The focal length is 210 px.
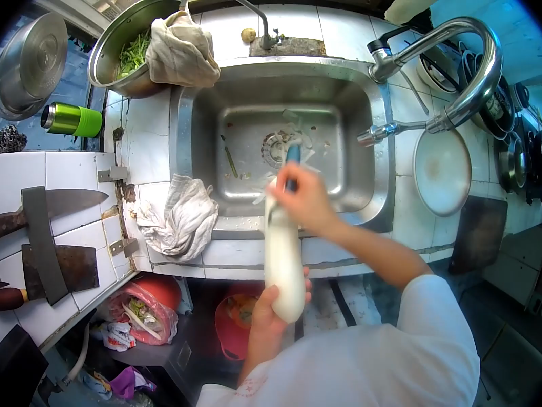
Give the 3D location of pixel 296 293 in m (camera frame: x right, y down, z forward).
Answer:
(0.040, 0.141, 0.307)

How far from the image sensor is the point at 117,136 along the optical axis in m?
0.409

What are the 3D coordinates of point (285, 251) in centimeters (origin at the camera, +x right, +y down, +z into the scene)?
(2.4, 7.9, 34.0)

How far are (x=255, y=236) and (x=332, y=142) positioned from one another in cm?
38.6

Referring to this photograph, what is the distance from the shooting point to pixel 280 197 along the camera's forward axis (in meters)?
0.320

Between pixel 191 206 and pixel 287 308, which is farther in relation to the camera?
pixel 191 206

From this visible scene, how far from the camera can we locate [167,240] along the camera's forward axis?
1.257ft

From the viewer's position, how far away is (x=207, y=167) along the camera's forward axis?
602 mm

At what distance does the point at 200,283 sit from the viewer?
850 millimetres

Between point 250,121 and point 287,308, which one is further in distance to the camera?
point 250,121

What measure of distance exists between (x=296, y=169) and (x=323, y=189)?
1.97 inches

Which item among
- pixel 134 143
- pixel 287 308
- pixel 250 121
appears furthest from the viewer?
pixel 250 121

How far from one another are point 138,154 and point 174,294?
0.467 metres

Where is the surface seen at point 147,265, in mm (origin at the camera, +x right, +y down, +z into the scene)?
(-327, 160, 462)

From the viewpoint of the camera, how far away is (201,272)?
1.523 ft

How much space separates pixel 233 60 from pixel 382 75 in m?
0.337

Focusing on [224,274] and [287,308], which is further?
[224,274]

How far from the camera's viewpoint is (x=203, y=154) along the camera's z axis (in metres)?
0.576

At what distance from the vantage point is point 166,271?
18.21 inches

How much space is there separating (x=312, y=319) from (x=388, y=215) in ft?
1.108

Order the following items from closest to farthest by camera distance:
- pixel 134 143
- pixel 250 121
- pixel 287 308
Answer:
1. pixel 287 308
2. pixel 134 143
3. pixel 250 121

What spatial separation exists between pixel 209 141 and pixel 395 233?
566 mm

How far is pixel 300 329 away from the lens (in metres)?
0.457
